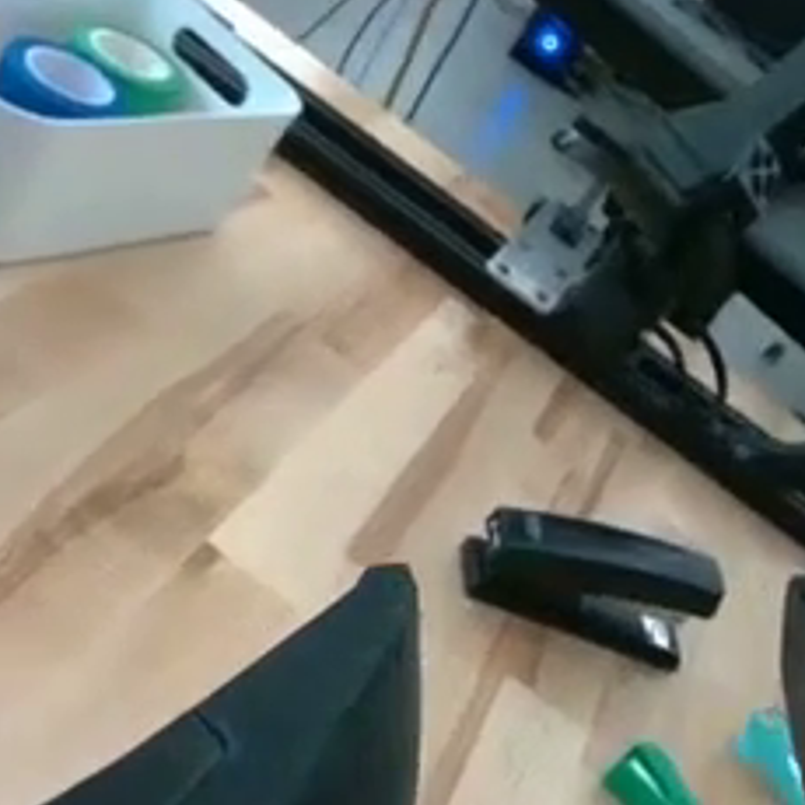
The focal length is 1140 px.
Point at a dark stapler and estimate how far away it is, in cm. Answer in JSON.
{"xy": [582, 575], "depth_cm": 55.3}
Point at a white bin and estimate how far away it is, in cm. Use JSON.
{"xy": [47, 187], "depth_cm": 50.5}
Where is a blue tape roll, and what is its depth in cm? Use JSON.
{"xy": [47, 78], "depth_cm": 55.8}
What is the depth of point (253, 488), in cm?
50.9
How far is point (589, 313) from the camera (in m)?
0.762
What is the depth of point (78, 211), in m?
0.535
